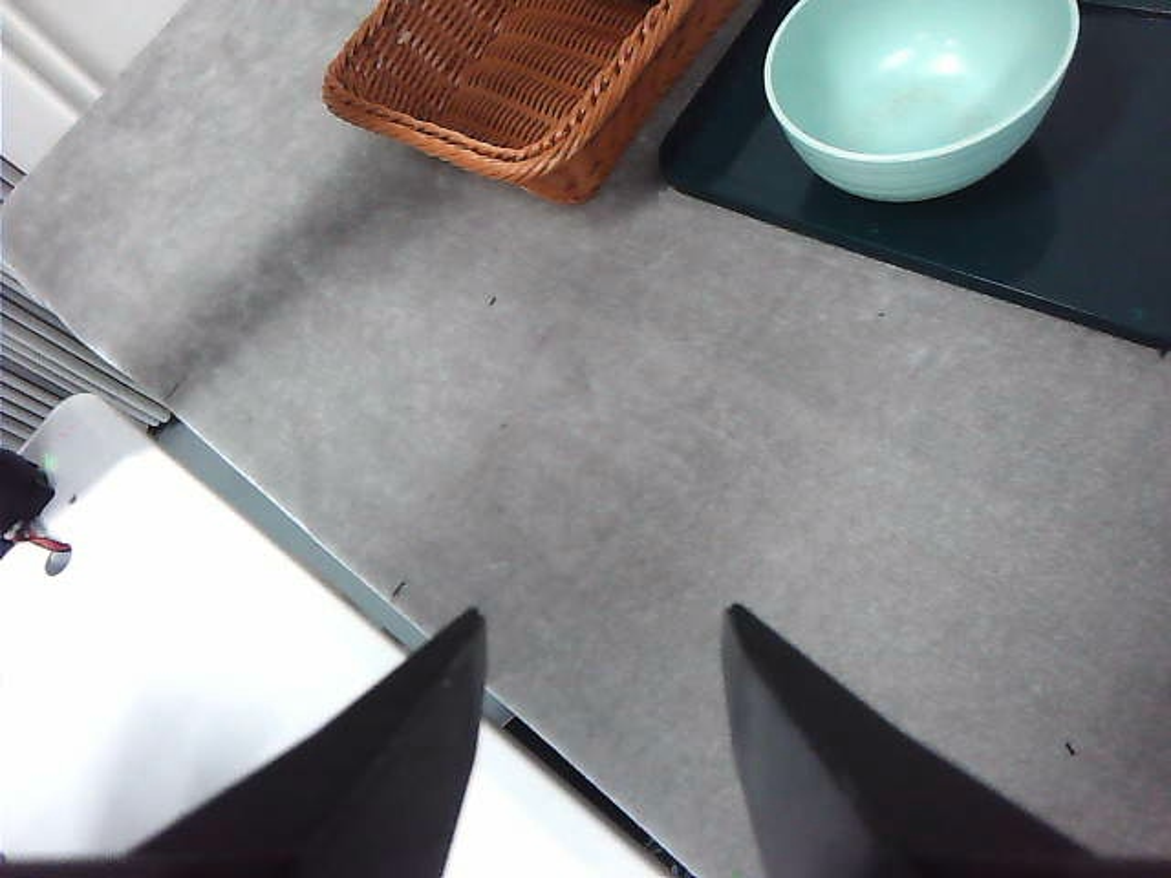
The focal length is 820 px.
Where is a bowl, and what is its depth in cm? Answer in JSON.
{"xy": [904, 99], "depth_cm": 38.7}
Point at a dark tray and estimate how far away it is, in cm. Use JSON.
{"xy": [1063, 233], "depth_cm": 33.7}
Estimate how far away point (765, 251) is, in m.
0.390
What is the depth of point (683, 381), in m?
0.374
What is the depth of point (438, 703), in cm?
9.6
